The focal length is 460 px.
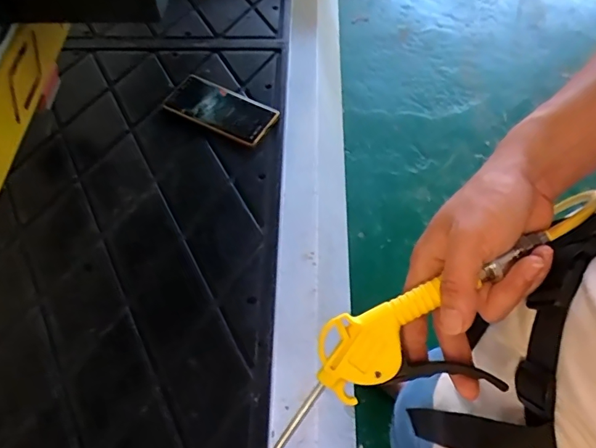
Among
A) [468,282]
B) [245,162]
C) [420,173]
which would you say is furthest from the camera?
[420,173]

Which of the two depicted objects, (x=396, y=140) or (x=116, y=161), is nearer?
(x=116, y=161)

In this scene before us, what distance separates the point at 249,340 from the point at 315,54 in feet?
1.927

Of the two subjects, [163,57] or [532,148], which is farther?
[163,57]

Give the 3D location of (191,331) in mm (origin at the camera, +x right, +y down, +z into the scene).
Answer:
(-120, 121, 524)

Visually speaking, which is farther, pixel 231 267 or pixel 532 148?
pixel 231 267

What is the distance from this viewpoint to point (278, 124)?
0.679 metres

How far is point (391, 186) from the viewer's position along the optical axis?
165.8 centimetres

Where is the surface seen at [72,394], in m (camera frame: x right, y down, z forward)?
(-0.237, 0.179, 0.489)

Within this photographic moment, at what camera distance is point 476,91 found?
1.941m

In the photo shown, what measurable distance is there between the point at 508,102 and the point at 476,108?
0.157 m

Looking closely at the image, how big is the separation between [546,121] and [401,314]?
0.169 m

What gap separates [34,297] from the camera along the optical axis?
0.543 m

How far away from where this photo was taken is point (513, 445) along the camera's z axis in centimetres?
32.5

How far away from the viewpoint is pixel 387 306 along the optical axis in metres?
0.327

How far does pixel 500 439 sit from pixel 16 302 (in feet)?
1.688

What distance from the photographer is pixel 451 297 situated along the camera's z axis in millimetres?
305

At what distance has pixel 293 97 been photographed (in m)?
0.743

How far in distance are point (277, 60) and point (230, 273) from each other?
0.387 m

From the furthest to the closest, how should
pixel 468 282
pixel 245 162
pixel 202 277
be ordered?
pixel 245 162 → pixel 202 277 → pixel 468 282

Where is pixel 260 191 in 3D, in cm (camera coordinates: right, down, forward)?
(-5.0, -4.3, 61.9)

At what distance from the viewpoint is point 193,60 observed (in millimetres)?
756

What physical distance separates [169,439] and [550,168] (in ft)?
1.374
